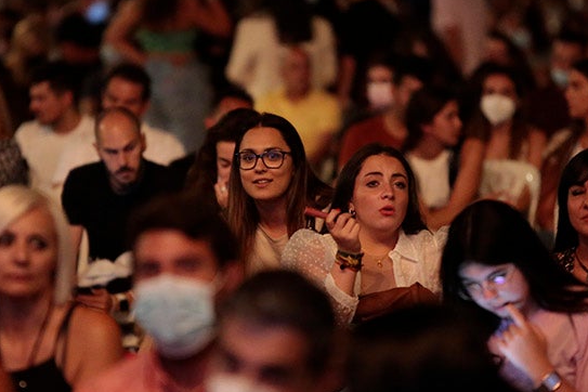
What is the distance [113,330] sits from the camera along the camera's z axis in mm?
8717

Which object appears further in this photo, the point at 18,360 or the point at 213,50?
the point at 213,50

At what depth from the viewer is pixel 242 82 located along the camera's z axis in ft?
71.6

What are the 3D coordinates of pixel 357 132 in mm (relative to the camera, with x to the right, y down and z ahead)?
(362, -359, 18188)

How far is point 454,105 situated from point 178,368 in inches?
357

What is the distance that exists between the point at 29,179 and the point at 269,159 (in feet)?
17.4

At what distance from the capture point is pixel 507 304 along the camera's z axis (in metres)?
9.17

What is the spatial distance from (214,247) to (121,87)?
986cm

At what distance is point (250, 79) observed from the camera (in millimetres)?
21970

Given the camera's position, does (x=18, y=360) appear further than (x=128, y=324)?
No

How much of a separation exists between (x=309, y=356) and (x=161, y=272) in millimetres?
1272

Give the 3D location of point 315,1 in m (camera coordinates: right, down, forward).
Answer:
(0.17, -1.56, 25.70)

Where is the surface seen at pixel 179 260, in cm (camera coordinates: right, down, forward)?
(-28, 16, 782)

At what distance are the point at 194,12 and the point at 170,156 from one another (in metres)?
4.72

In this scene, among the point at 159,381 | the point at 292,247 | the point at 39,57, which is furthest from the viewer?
the point at 39,57

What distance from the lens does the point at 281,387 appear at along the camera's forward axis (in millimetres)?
6490

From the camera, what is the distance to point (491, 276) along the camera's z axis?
923cm

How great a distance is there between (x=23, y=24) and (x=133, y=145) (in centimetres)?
1032

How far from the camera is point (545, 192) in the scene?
52.4 feet

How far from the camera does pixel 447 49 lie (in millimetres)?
25316

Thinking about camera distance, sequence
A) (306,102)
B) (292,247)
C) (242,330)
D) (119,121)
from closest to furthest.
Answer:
(242,330) < (292,247) < (119,121) < (306,102)

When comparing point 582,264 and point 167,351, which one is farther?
point 582,264

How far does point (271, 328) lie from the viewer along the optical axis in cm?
656
